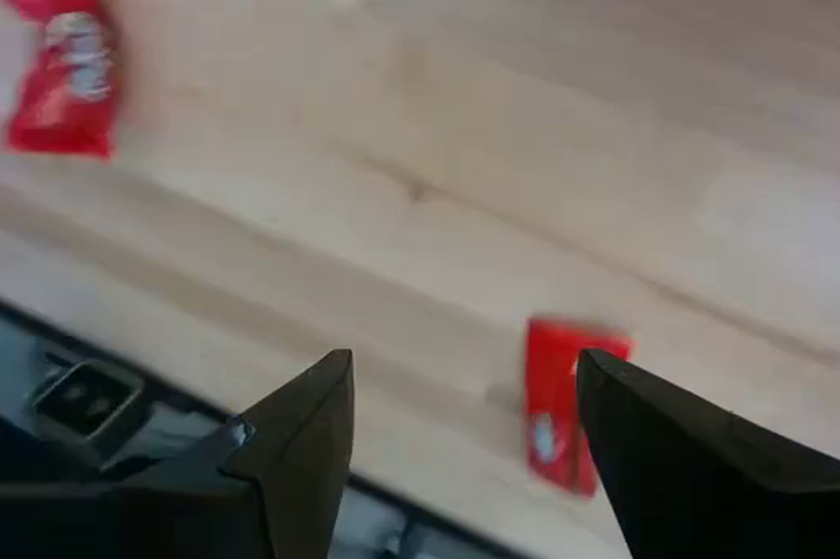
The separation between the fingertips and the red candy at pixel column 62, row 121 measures 187 millimeters.
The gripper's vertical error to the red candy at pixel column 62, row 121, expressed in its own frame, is 46 millimeters up.
